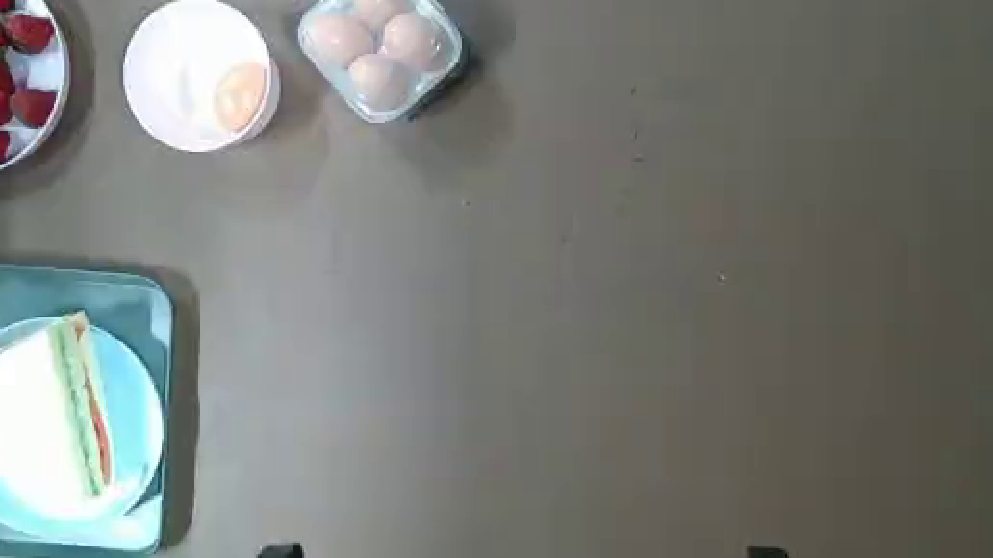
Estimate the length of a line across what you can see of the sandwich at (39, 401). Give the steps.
Actual size: about 13.6 cm
Endpoints: (11, 345), (90, 499)
Size in the image = sqrt((90 - 11)^2 + (499 - 345)^2) = 173 px
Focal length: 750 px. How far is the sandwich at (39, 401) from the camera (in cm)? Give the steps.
Depth = focal length * actual size / size in the image = 750 * 13.6 / 173 = 59.0 cm
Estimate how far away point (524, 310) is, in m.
0.62
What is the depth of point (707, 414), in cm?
61.5
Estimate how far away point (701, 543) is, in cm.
62.0
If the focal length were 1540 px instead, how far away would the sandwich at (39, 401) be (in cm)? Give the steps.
Depth = focal length * actual size / size in the image = 1540 * 13.6 / 173 = 121.1 cm
